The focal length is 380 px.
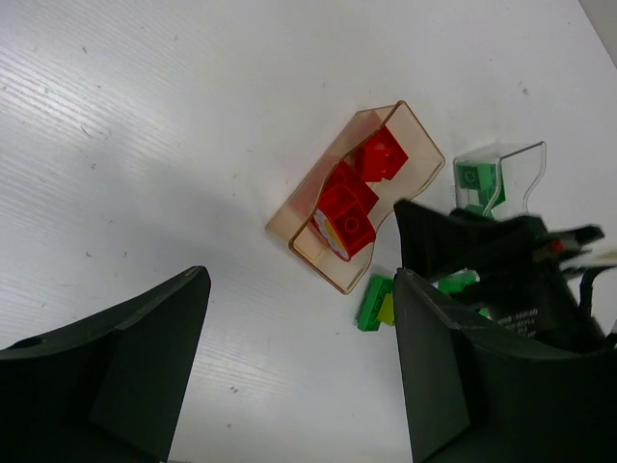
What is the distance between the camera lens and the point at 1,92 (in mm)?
249

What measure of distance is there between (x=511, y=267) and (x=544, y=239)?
0.036 m

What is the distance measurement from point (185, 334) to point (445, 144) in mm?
395

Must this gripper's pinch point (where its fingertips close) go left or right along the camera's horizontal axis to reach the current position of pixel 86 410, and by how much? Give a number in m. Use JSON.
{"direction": "left", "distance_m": 0.038}

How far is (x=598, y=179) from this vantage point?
603mm

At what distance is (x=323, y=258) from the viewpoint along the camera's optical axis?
1.290 ft

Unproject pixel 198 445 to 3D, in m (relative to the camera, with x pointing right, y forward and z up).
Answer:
(-0.110, 0.373, -0.209)

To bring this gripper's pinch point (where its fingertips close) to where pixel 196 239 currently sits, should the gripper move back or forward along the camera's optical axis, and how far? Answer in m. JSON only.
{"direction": "forward", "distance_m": 0.179}

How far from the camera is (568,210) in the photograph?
1.909ft

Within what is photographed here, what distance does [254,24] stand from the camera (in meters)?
0.313

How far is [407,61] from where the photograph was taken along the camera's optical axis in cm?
39.0

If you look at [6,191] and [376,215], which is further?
[376,215]

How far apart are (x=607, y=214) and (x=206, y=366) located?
2.262ft

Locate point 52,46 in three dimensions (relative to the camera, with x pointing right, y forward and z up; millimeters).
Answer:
(-175, 256, 129)

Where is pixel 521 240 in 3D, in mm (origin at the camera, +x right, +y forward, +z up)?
(126, 224, -3)

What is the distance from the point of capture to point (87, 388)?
0.075 metres

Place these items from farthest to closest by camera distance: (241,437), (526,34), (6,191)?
1. (526,34)
2. (241,437)
3. (6,191)

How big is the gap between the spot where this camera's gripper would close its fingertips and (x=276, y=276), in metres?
0.226

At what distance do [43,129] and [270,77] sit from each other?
178 mm

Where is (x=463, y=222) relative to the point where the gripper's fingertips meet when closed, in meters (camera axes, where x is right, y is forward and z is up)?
(0.114, 0.114, 0.026)

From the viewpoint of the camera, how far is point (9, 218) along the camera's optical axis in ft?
0.868

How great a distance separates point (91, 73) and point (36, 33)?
0.037 m

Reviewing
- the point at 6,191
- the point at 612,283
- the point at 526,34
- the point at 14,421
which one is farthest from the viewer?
the point at 612,283

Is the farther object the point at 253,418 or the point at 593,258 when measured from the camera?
the point at 253,418

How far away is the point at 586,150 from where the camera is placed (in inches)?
22.48

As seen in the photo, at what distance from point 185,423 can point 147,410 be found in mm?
305

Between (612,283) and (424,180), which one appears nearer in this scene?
(424,180)
